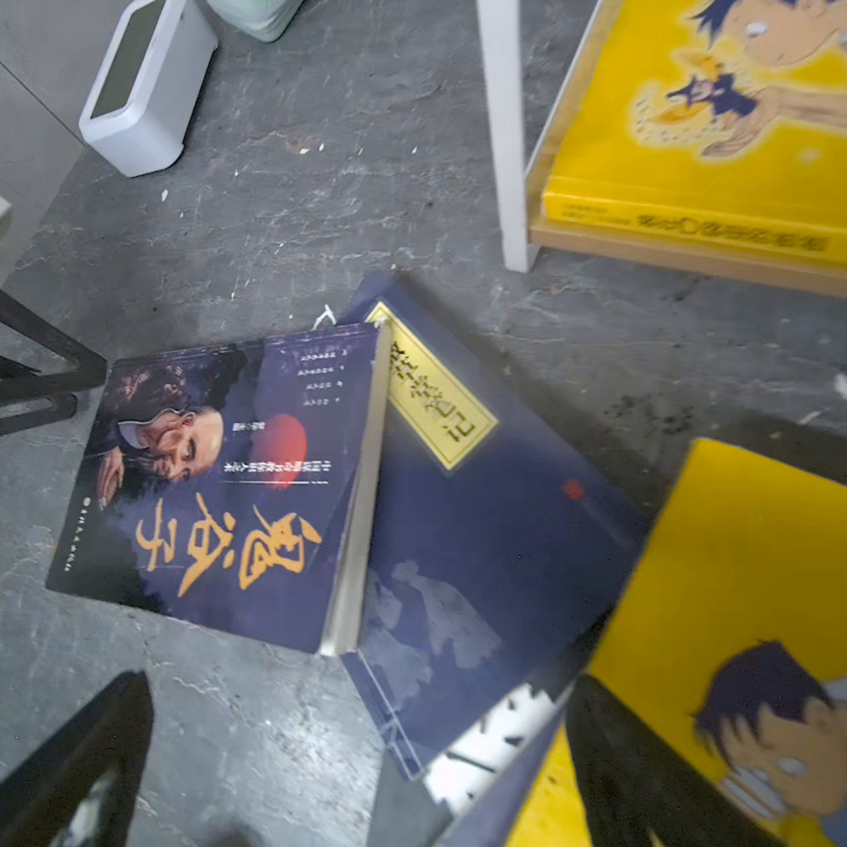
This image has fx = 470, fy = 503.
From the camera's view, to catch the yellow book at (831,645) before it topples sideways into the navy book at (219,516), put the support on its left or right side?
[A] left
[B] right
[A] left

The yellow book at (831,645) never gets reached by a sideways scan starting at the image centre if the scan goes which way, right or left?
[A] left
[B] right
[A] left

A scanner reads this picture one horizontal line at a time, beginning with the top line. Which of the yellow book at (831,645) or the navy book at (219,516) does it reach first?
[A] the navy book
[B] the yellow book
[A] the navy book

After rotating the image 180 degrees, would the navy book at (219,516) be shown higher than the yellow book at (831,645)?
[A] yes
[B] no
[B] no

